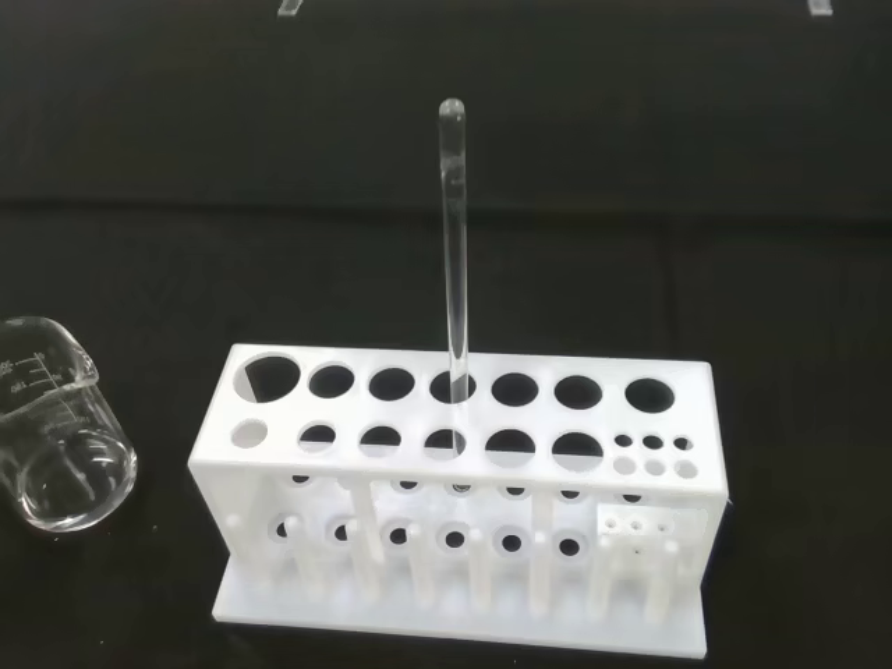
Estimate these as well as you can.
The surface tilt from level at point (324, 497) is 7 deg.
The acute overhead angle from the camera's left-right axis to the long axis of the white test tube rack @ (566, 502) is 6 deg.
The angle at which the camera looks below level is 47 deg.
